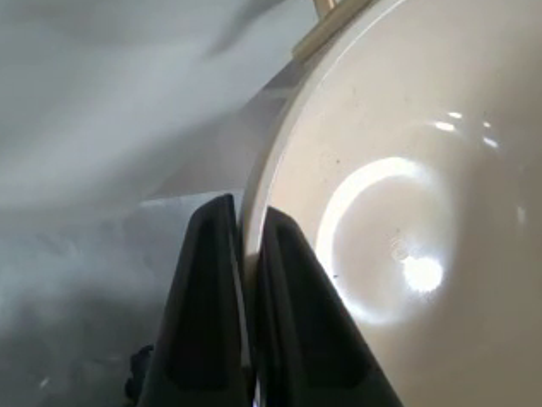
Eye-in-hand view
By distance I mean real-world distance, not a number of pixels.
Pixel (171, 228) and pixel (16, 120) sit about 56.4 cm from each other.
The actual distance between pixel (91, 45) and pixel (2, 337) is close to 57.6 cm.
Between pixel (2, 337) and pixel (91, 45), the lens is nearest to pixel (91, 45).
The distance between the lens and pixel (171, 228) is 82.7 cm.
